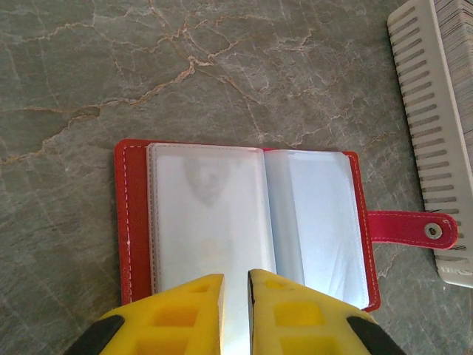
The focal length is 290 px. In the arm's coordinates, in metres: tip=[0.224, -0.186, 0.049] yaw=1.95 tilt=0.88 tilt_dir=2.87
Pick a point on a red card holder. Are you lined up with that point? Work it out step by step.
Red card holder: pixel (392, 225)
Spot straight below the gripper: (183, 274)
Gap right in the picture ≈ 0.139 m
Gap up in the picture ≈ 0.022 m
Picture right, in the arm's axes = (cos(yaw), sin(yaw)) = (cos(1.95), sin(1.95)) = (-0.370, 0.929)
Picture up, in the arm's axes = (-sin(yaw), cos(yaw)) = (-0.929, -0.370)
Move = gap right * picture right + gap up * picture up = 0.139 * (-0.370, 0.929) + 0.022 * (-0.929, -0.370) = (-0.072, 0.121) m
Target = tip + move = (0.224, -0.186) + (-0.072, 0.121) = (0.152, -0.065) m
Distance to move = sqrt((-0.072)^2 + 0.121^2) = 0.141 m
Lined up (within 0.02 m)? 0.141 >= 0.02, so no
